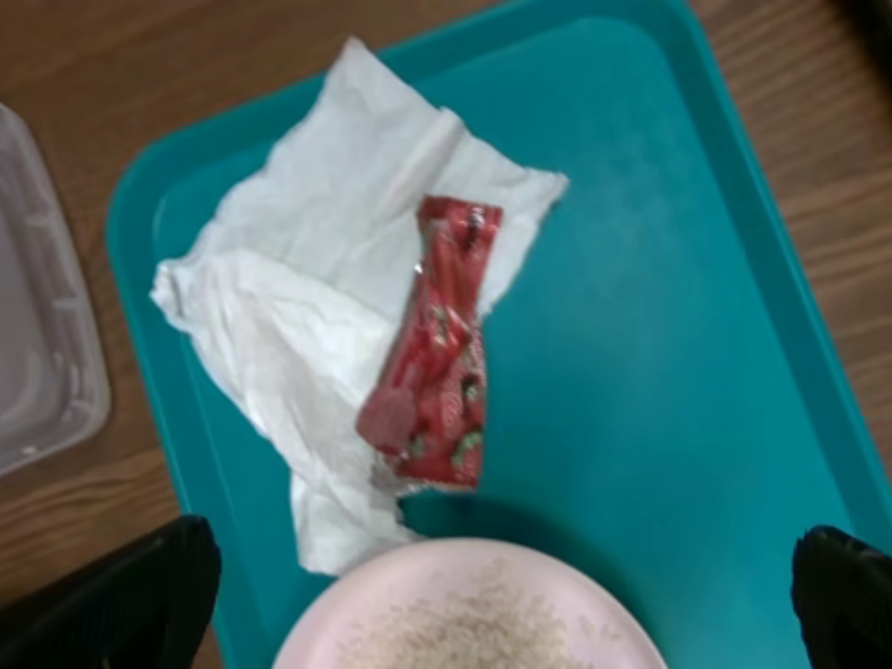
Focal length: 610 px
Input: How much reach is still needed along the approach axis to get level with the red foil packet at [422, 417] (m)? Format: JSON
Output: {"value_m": 0.128}
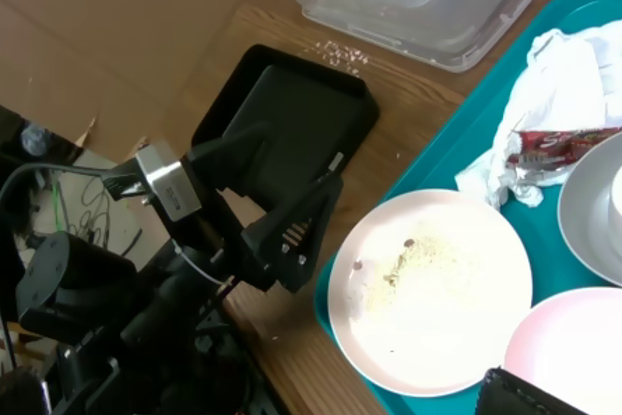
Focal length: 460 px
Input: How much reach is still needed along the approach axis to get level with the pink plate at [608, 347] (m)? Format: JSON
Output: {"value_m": 0.179}
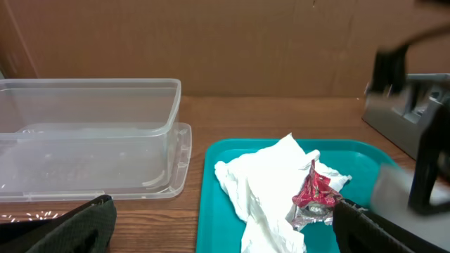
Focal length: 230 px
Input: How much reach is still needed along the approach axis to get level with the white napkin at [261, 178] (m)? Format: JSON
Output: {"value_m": 0.180}
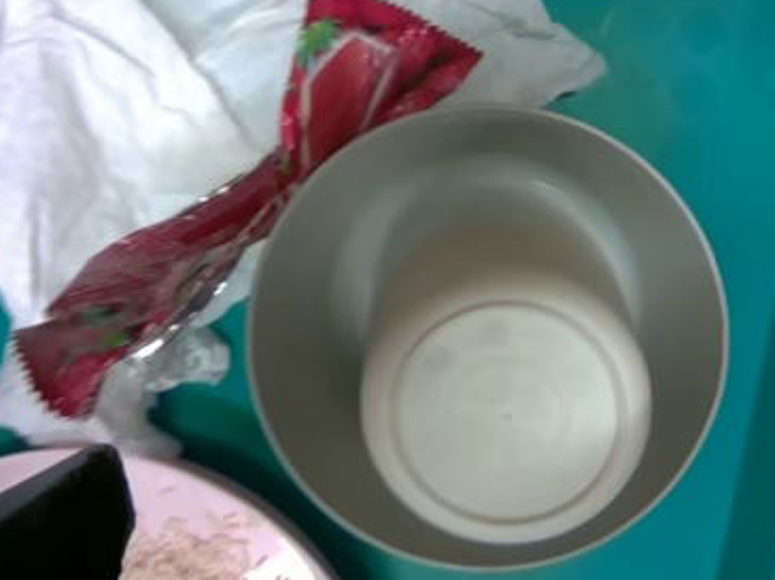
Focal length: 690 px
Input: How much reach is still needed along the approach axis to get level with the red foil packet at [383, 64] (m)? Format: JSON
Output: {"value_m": 0.126}
